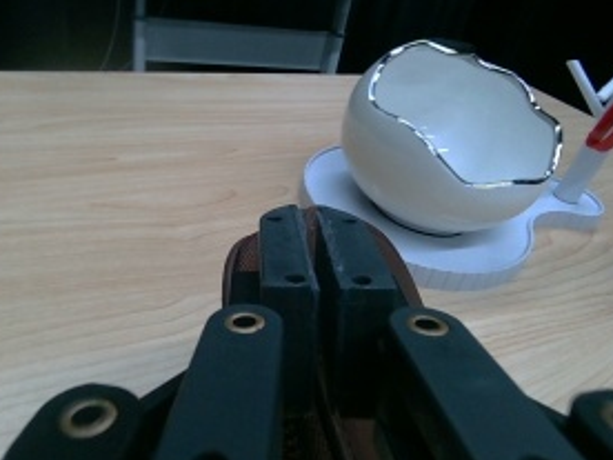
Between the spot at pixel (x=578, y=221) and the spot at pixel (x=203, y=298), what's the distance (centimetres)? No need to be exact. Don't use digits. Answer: thirty-one centimetres
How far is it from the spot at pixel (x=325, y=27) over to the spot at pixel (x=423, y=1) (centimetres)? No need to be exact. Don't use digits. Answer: sixty centimetres
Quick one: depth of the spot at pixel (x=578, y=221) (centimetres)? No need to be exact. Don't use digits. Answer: forty centimetres
